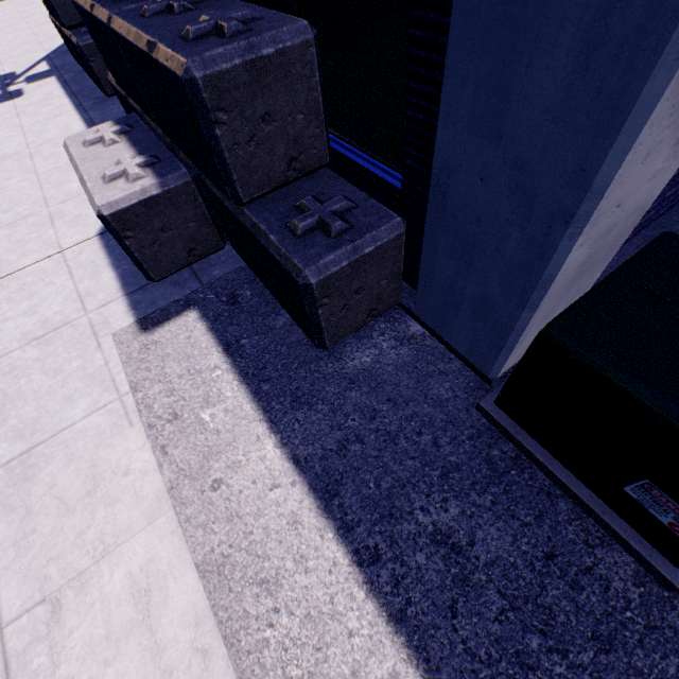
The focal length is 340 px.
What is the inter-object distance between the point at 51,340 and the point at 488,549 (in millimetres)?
4596

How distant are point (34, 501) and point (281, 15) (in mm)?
4264

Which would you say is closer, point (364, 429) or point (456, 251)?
point (456, 251)

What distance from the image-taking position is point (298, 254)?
245 cm

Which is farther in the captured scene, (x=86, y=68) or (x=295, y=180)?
(x=86, y=68)

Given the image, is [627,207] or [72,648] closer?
[627,207]

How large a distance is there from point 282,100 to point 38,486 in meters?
3.73

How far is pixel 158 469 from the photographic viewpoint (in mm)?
2902

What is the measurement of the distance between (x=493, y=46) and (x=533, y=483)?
103 inches

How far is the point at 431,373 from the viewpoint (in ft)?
9.98

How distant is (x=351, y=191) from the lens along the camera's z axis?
283cm

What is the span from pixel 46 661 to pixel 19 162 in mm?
7488

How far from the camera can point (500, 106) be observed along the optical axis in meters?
1.59

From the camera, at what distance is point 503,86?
60.3 inches

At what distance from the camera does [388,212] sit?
2617 millimetres

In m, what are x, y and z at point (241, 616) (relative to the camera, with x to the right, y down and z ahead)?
(-0.63, 1.79, 2.20)

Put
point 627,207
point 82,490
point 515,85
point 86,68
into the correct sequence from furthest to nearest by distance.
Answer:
point 86,68, point 82,490, point 627,207, point 515,85

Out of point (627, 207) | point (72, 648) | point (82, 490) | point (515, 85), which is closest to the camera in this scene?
point (515, 85)

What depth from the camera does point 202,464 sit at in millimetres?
2789

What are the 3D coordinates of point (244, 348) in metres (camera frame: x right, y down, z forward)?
(-0.95, 0.09, 3.41)

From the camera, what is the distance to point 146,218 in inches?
132

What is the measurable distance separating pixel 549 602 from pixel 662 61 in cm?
271

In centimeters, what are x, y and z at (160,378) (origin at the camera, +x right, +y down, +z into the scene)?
(-174, 38, 331)
